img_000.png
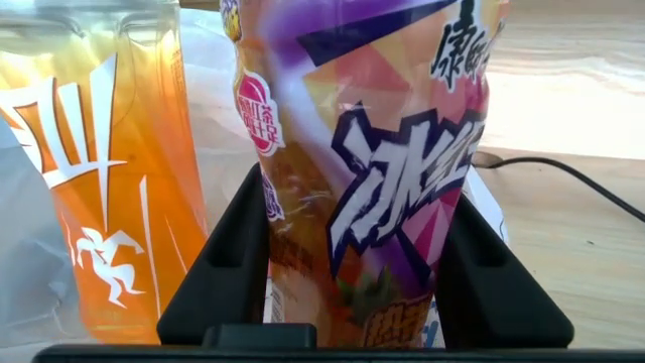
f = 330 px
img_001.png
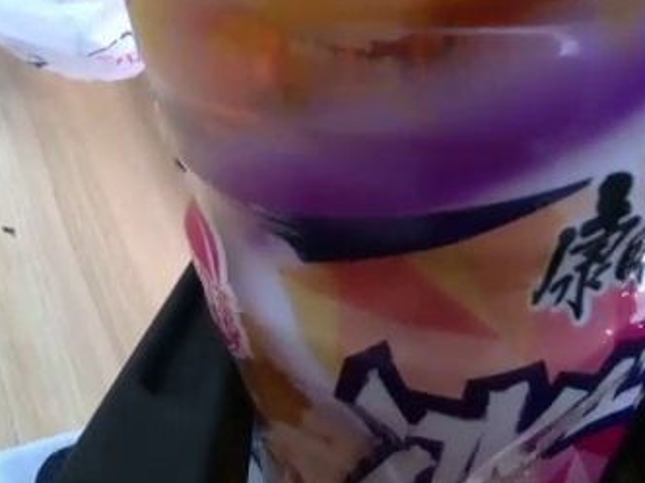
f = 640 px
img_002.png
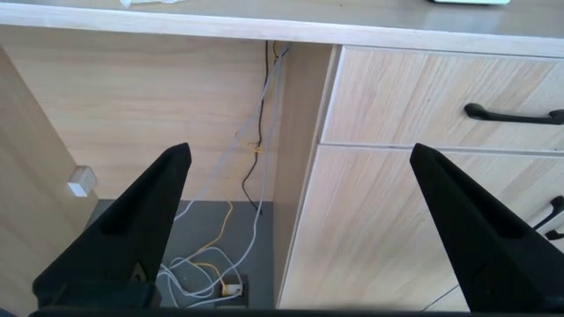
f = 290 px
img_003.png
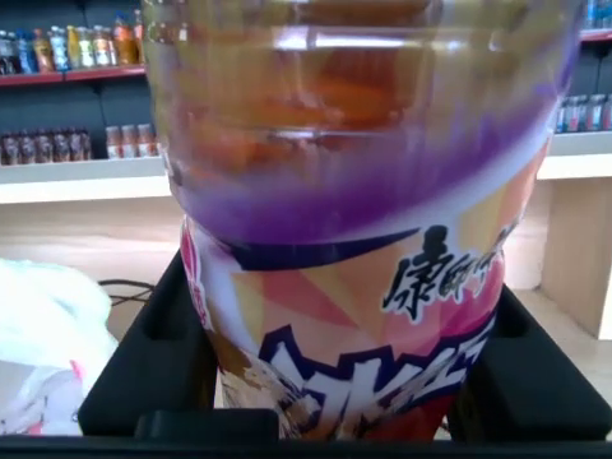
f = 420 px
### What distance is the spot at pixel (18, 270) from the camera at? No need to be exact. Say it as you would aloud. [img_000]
Seventeen centimetres.

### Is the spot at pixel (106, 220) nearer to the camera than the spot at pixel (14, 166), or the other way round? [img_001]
The spot at pixel (14, 166).

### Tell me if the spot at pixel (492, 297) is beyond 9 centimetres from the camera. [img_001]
No.

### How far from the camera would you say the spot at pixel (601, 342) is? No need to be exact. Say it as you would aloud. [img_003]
Forty centimetres.

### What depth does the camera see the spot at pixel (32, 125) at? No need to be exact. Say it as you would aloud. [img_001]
Thirty-two centimetres.

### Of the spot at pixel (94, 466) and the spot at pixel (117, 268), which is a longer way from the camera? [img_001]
The spot at pixel (117, 268).

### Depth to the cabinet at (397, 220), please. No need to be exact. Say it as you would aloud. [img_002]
Fifty-one centimetres.

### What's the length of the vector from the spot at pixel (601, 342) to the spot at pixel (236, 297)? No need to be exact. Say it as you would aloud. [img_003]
Forty-five centimetres.

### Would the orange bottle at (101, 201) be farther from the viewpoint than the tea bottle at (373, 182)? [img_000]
Yes.

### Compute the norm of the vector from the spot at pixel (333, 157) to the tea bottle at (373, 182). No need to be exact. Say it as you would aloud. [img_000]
One centimetre.

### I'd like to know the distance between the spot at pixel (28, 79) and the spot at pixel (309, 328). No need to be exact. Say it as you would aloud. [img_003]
One hundred ninety-four centimetres.

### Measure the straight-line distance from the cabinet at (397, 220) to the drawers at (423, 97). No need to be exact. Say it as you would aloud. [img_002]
Twenty-five centimetres.

